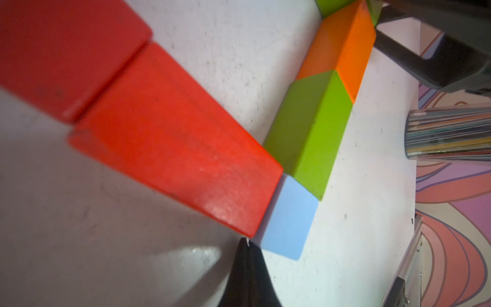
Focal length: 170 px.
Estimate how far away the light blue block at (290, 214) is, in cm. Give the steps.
True span ≈ 3.0 cm
Edge pixels: (273, 252), (304, 187)
Apparent span = sqrt((304 - 273)^2 + (252 - 187)^2) = 72 px
Depth = focal length * true span / apparent span = 170 * 3.0 / 72 = 7.1 cm
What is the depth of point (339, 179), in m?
0.16
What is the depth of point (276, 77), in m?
0.10
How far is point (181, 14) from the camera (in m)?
0.06
